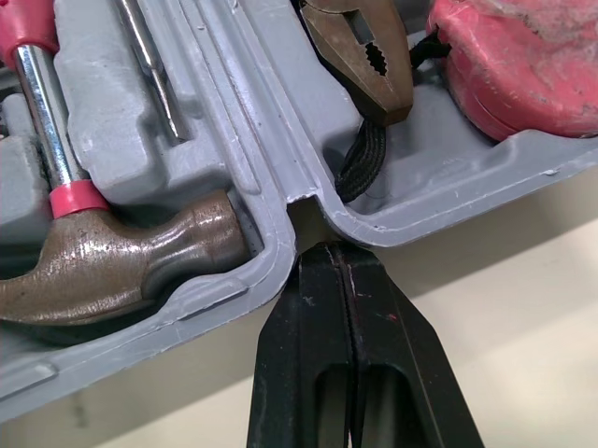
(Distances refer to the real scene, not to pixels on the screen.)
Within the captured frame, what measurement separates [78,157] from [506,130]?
4.27 inches

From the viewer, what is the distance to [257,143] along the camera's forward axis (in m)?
0.086

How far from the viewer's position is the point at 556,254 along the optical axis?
115mm

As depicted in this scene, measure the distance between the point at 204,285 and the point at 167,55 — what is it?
6.2 centimetres

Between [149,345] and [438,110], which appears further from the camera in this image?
[438,110]

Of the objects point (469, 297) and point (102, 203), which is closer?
point (102, 203)

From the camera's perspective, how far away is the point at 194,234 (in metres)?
0.083

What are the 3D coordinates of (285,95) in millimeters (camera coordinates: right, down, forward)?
(-3, -33, 91)

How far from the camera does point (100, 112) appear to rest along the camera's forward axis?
9.2cm

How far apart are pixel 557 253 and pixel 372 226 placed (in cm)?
7.6

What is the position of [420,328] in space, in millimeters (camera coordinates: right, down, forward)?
(21, 18, 64)

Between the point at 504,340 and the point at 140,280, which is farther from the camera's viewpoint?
the point at 504,340

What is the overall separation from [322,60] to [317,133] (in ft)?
0.078

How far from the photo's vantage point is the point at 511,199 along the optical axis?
7.7 cm

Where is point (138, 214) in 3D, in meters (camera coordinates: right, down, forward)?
(-0.042, -0.003, 0.095)

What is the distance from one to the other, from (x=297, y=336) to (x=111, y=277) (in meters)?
0.047

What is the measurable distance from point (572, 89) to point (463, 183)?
3.6 cm

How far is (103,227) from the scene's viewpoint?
86mm

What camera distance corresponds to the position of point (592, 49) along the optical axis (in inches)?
3.36

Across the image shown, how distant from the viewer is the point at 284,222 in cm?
7.8

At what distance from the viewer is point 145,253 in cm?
8.4
